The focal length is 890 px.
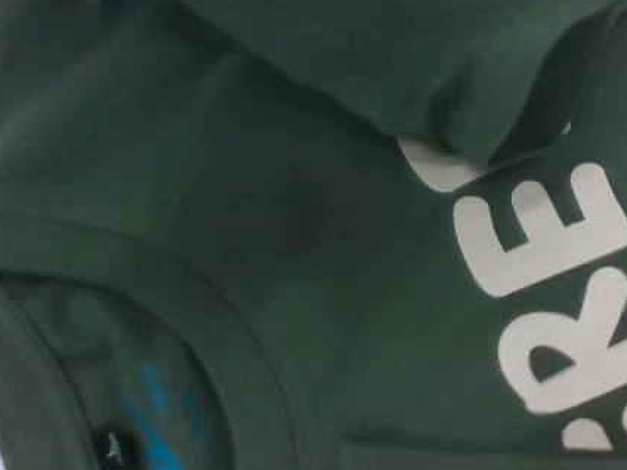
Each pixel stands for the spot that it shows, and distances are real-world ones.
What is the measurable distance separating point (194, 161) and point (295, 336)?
72mm

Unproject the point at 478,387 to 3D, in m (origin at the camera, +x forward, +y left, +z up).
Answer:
(0.287, -0.053, -0.049)

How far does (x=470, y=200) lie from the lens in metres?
0.308

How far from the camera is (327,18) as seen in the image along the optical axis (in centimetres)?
32.4

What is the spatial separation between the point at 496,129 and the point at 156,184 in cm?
11.8

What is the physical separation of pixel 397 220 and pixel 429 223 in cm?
1.1

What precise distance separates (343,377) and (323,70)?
109mm

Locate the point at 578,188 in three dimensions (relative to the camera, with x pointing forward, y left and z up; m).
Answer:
(0.308, -0.090, 0.016)

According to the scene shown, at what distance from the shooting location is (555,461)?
0.910ft

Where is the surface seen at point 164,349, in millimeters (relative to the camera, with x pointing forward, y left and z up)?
(294, 49, -38)

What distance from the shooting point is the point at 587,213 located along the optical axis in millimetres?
305

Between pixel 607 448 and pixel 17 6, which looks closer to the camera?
pixel 607 448

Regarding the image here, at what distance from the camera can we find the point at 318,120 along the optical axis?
1.042 ft

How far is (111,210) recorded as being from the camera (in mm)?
311

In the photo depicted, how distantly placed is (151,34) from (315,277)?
109 millimetres

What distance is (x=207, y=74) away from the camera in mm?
322

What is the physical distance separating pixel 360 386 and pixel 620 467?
0.270ft

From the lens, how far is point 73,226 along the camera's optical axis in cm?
31.0

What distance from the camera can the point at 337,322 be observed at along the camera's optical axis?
296 mm
